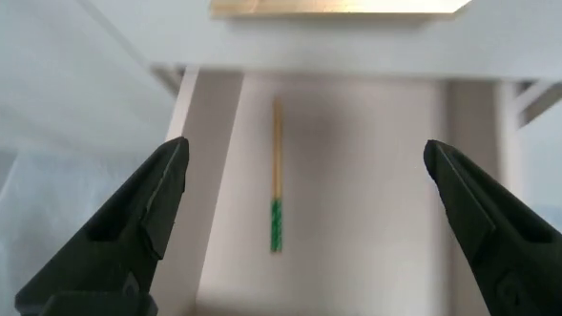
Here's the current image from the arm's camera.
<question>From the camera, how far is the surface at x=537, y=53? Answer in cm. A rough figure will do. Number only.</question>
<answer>23</answer>
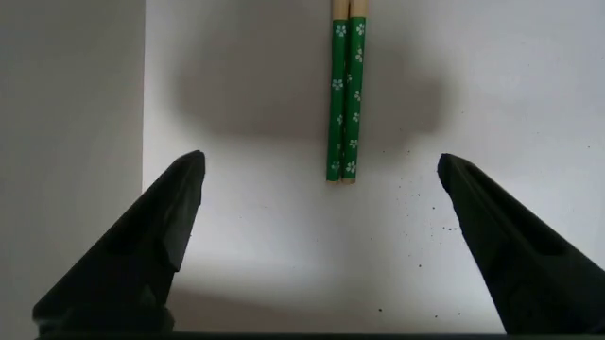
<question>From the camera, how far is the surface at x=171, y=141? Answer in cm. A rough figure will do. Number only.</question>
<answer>16</answer>
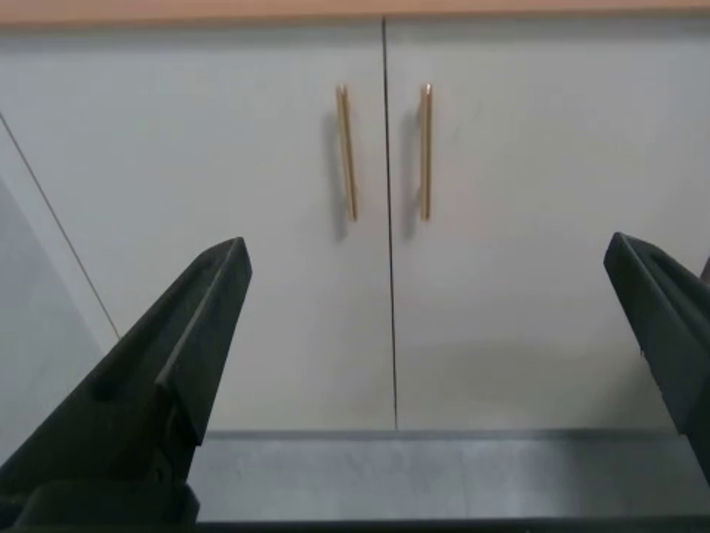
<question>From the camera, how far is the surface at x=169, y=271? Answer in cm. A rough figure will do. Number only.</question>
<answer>63</answer>
